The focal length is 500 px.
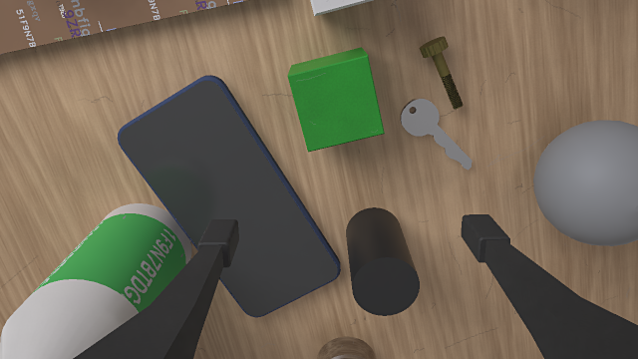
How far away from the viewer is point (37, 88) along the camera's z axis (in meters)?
0.284

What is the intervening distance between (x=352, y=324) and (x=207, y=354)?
102mm

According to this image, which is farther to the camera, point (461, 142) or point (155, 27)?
point (461, 142)

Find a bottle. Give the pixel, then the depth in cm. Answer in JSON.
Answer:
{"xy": [99, 284], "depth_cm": 22.6}

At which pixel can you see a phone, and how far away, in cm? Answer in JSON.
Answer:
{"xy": [230, 180], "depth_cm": 29.4}

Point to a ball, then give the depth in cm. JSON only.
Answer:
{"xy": [591, 182], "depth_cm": 24.1}

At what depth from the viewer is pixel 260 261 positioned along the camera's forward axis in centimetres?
31.2

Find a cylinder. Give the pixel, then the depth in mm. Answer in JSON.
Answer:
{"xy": [380, 263], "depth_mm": 251}

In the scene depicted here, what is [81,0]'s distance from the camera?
0.847 ft

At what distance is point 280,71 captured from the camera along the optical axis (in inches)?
11.04

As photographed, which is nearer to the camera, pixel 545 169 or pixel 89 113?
pixel 545 169

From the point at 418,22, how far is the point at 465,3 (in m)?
0.026

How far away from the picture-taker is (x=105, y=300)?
22.0 cm

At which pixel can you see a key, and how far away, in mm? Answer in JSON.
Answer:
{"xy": [429, 125], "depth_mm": 287}

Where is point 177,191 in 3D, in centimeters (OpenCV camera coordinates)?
(-8.3, 0.7, 29.6)

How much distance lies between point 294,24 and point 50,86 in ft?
0.466

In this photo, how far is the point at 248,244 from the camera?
1.012ft

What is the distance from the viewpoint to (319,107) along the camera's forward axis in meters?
0.247

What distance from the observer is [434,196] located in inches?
12.07

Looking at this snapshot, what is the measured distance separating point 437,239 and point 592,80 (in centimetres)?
12.7

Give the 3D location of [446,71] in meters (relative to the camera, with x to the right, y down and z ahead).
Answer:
(0.068, -0.058, 0.271)

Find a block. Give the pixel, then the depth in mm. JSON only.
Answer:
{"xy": [336, 99], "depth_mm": 246}

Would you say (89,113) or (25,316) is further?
(89,113)
